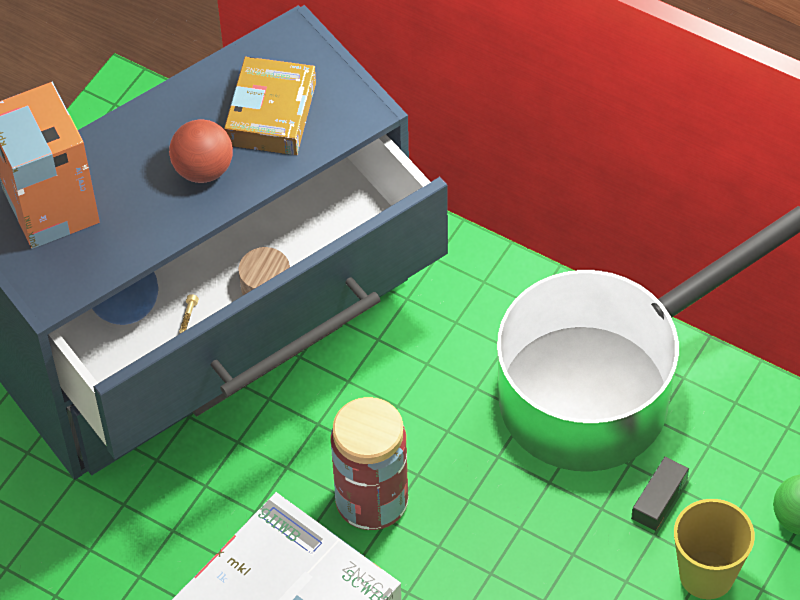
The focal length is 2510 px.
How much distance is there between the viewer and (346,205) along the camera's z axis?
2398 mm

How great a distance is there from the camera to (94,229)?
7.349ft

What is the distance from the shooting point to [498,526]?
92.73 inches

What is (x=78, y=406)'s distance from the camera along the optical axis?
2.271 meters

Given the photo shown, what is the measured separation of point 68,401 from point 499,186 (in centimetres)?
74.1

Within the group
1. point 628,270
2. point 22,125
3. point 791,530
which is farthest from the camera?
point 628,270

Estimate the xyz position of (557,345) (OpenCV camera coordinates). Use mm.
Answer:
(155, 45, 2461)

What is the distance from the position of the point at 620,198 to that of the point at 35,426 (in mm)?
717

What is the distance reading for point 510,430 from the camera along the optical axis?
2.406 meters

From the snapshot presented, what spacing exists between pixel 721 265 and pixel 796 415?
0.545 feet

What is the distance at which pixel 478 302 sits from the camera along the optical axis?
2496 mm

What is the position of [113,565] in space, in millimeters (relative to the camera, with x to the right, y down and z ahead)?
(-268, 248, 2340)

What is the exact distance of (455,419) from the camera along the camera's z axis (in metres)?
2.421

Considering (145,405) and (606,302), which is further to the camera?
(606,302)

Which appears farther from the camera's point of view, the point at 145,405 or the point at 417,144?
the point at 417,144

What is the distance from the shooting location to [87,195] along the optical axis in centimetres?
220.4

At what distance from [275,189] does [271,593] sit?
36.4cm

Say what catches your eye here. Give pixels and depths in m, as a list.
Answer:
- jar (369, 463): 2.250 m
- ball (200, 151): 2.223 m
